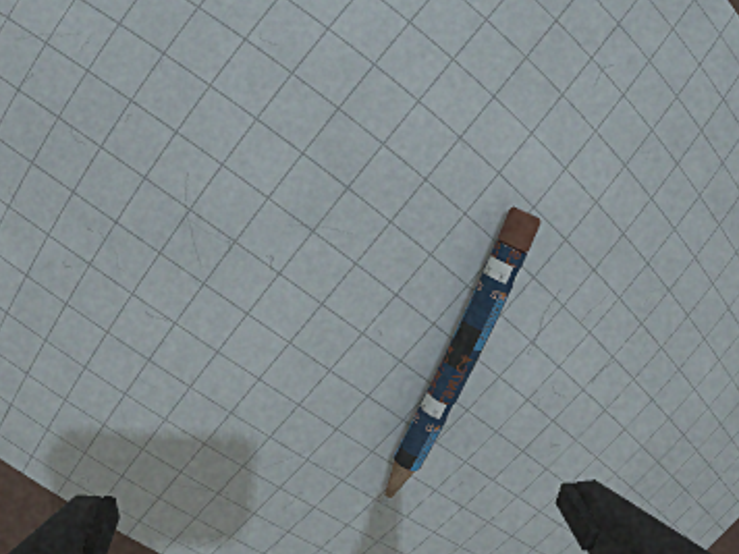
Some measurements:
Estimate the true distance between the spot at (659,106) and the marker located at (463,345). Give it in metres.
0.115
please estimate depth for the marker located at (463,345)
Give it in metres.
0.188
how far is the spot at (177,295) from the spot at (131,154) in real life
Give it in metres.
0.050
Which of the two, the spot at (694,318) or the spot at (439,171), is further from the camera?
spot at (694,318)
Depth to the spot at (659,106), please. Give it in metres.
0.182
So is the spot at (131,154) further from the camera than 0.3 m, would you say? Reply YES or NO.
NO
